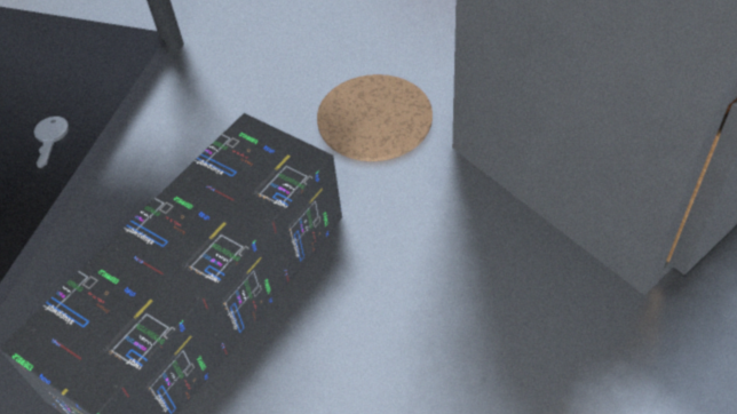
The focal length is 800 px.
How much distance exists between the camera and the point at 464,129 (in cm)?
56.7

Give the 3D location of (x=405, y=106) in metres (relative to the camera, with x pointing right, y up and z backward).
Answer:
(0.029, 0.077, -0.619)

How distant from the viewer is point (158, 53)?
2.183 feet

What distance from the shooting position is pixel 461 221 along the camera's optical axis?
1.814 feet

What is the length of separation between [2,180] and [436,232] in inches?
12.27

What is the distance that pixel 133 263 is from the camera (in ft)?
1.53

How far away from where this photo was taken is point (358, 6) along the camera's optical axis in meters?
0.70

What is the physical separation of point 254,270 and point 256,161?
0.07 m

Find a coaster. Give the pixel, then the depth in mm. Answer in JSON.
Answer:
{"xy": [374, 117], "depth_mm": 614}

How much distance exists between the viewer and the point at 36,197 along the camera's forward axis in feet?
1.88

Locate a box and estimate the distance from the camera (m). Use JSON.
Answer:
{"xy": [179, 285], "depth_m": 0.455}

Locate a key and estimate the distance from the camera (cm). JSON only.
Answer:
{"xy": [49, 136], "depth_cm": 60.5}

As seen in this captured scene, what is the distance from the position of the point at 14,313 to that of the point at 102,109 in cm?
17.3

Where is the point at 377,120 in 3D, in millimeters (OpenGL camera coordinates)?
(7, 66, -611)

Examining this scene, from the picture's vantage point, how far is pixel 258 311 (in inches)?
20.17

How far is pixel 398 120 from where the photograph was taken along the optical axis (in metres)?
0.61
